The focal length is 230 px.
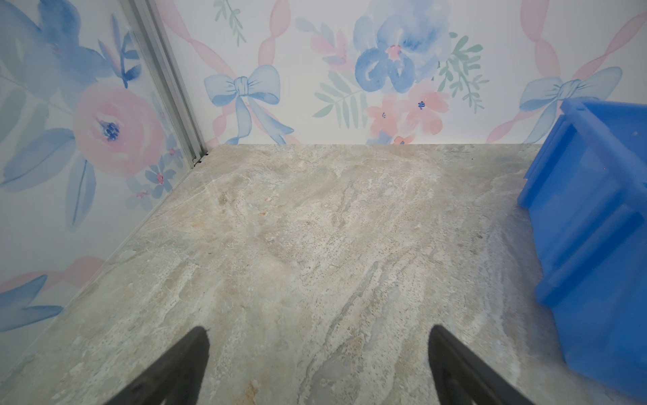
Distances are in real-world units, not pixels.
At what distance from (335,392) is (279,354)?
4.9cm

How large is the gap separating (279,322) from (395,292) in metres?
0.108

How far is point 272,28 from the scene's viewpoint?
360 mm

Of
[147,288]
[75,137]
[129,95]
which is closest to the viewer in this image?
[147,288]

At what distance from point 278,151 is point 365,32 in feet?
0.758

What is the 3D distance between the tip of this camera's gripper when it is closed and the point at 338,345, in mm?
103

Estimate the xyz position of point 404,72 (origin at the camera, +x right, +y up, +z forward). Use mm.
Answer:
(147, 215, 390)

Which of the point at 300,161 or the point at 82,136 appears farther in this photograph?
the point at 300,161

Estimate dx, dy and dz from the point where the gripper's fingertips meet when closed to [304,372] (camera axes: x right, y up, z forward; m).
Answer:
(-0.010, -0.064, 0.074)

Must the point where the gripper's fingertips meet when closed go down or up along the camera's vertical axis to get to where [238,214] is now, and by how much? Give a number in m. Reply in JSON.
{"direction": "up", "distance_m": 0.040}

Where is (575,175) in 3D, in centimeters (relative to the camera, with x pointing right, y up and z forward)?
(22.7, 2.5, 20.1)

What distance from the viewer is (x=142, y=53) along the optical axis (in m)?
0.353

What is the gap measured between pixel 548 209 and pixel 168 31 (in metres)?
0.569

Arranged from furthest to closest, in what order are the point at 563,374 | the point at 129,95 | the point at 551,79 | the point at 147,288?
the point at 551,79 → the point at 129,95 → the point at 147,288 → the point at 563,374

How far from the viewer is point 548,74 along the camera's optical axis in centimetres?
38.0

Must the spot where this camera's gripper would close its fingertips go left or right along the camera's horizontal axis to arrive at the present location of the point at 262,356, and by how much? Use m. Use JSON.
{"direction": "left", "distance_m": 0.044}

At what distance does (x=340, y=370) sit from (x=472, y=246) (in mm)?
185

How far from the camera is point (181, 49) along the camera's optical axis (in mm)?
382

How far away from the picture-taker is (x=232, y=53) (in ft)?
1.249

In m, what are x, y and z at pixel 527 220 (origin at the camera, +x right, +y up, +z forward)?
(0.248, -0.017, 0.269)

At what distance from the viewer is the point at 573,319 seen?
0.162m

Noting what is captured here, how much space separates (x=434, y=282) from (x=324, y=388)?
0.433ft

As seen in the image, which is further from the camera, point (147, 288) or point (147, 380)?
point (147, 288)

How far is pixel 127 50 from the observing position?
1.083 ft

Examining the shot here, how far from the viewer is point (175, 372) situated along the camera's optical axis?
7.3 cm

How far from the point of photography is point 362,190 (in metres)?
0.329

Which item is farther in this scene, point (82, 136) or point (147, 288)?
point (82, 136)
